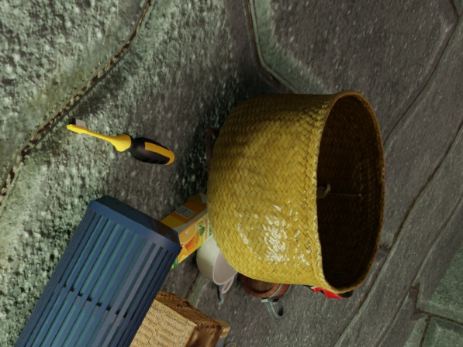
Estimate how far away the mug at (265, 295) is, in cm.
137.3
